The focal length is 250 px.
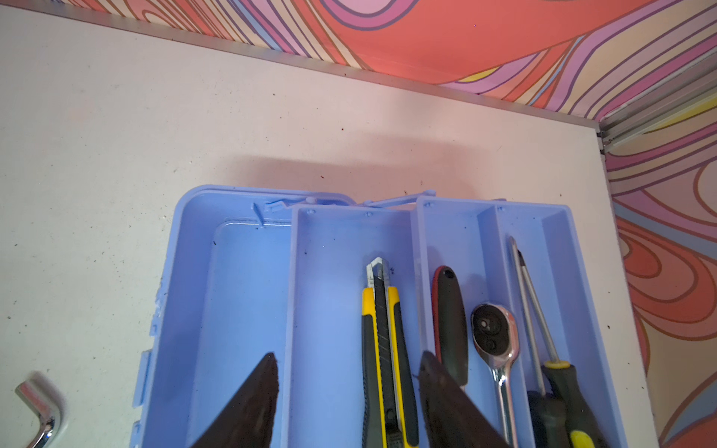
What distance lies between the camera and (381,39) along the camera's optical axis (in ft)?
1.112

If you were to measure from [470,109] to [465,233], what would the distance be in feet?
0.837

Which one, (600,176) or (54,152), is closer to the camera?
(54,152)

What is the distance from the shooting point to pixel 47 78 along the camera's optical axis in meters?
0.293

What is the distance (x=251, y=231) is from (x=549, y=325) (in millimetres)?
275

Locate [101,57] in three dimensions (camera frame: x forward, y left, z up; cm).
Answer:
(30.8, 29.9, 19.3)

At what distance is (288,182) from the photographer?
0.980 ft

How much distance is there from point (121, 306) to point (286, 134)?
0.791 ft

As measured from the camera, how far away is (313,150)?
31.4 cm

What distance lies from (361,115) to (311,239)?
7.99 inches

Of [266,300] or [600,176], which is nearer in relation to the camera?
[266,300]

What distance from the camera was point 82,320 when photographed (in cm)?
23.7

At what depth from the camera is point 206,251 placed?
0.253 m

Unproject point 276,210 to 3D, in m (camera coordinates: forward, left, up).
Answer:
(0.219, 0.059, 0.011)

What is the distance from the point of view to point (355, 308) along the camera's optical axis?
0.199m

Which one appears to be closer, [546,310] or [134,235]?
[546,310]

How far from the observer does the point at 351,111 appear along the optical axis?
0.336m

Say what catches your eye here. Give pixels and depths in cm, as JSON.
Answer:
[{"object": "ratchet", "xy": [493, 337], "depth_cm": 15.6}, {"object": "yellow-black utility knife", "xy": [382, 341], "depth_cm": 18.4}]
